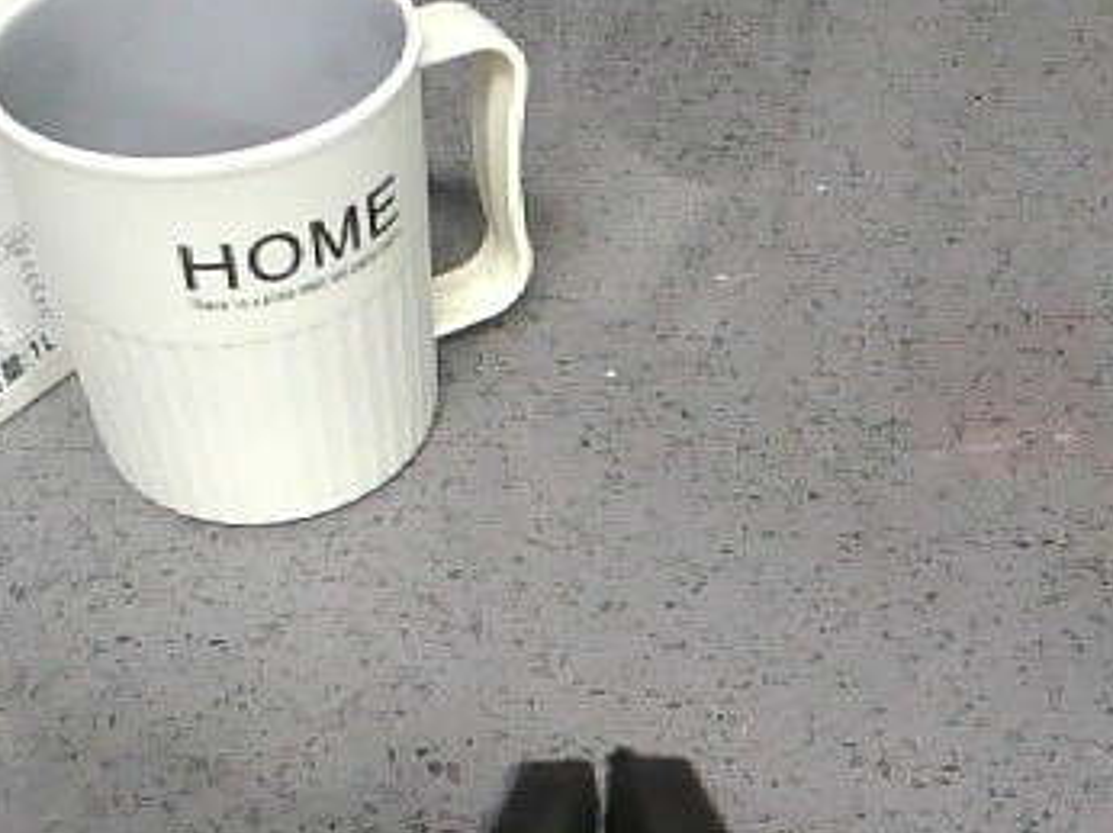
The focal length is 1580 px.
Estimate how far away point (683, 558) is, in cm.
34.0
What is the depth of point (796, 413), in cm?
37.2
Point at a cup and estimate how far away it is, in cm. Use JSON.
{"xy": [201, 104], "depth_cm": 34.8}
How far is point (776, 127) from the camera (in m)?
0.459
